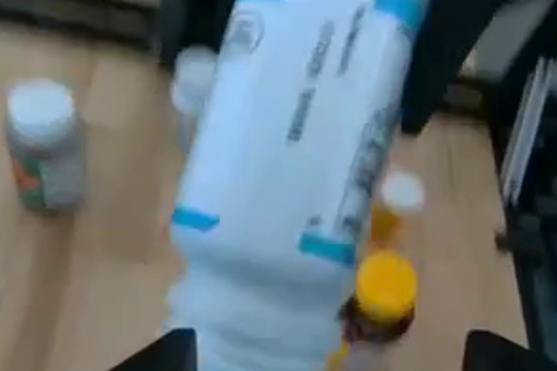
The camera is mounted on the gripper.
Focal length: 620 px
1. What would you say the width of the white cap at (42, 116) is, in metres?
~0.051 metres.
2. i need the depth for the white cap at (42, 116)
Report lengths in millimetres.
~477 millimetres.
